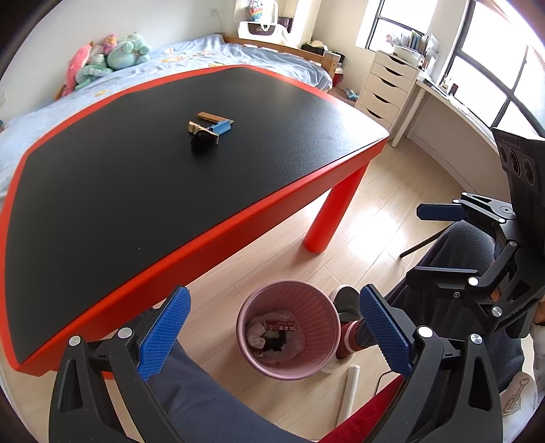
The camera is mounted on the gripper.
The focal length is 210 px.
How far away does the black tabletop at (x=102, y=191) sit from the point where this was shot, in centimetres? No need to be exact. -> 16 centimetres.
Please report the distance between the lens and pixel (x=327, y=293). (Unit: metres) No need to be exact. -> 0.63 metres.
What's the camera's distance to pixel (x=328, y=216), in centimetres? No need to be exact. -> 61 centimetres.
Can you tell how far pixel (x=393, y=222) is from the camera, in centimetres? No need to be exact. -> 84 centimetres.
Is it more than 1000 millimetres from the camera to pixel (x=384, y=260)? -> No.
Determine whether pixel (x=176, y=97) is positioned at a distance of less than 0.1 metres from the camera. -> No.
